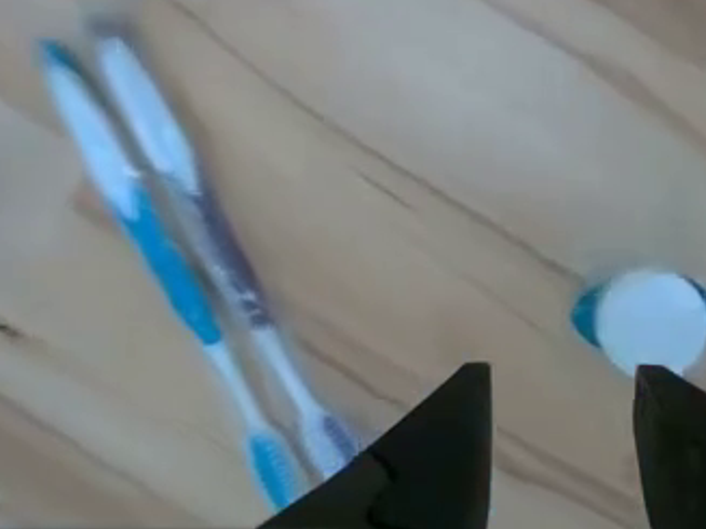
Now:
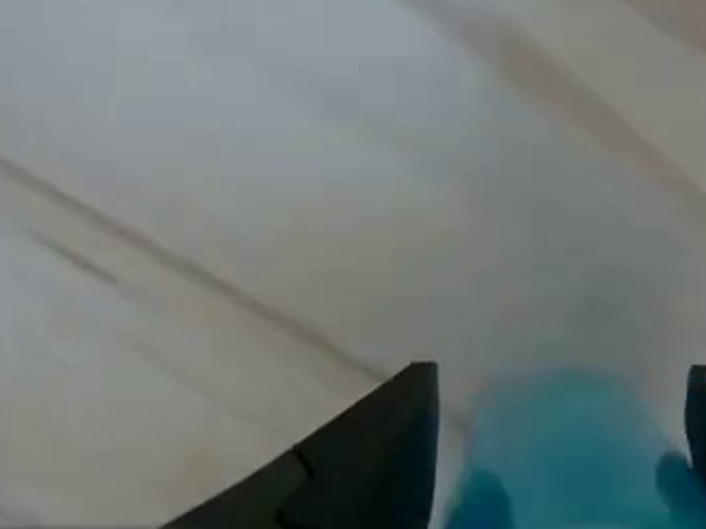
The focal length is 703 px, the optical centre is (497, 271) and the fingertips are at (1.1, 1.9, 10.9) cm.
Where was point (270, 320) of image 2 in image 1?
[494, 231]
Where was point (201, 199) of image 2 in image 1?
[455, 161]
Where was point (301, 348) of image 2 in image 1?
[510, 248]
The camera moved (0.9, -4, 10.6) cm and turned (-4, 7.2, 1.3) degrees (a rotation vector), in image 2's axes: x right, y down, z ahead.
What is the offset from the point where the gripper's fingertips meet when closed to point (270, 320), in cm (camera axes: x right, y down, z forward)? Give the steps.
Same point in image 1: (494, 231)
Lens distortion: small
Corrected for the turn = (494, 231) rotated by (4, -7.2, -1.3) degrees = (403, 182)
Disparity in y = 182 - 320 = -138 px
Pixels from centre = 182 - 271 = -89 px
Depth = (focal length × move down - pixels from centre × move ahead) / disparity = (703 × (-4) - (-89) × 10.6) / (-138) = (-2812 - (-943.4)) / (-138) = -1868.6 / (-138) = 13.5 cm
Right of the camera = (x - centre x) × depth / focal length = (270 - 497) × 13.5 / 703 = -4.4 cm
Down from the camera = (y - centre y) × depth / focal length = (320 - 271) × 13.5 / 703 = 0.9 cm
From the fingertips = (right, down, depth) - fingertips = (-4.4, 0.9, 13.5) - (1.1, 1.9, 10.9) = (-5.5, -1.0, 2.6) cm
Is that point where the fingertips would close? no
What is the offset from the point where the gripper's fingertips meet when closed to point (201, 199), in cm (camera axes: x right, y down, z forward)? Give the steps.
Same point in image 1: (455, 161)
Lens distortion: small
Corrected for the turn = (455, 161) rotated by (4, -7.2, -1.3) degrees = (361, 110)
Disparity in x = 361 - 201 = 160 px
Pixels from centre = 361 - 497 = -136 px
Depth = (focal length × move right - pixels from centre × move ahead) / disparity = (703 × 0.9 - (-136) × 10.6) / 160 = (632.7 - (-1441.6)) / 160 = 2074.3 / 160 = 13.0 cm
Right of the camera = (x - centre x) × depth / focal length = (201 - 497) × 13.0 / 703 = -5.5 cm
Down from the camera = (y - centre y) × depth / focal length = (199 - 271) × 13.0 / 703 = -1.3 cm
From the fingertips = (right, down, depth) - fingertips = (-5.5, -1.3, 13.0) - (1.1, 1.9, 10.9) = (-6.6, -3.2, 2.1) cm
Is that point where the fingertips would close? no
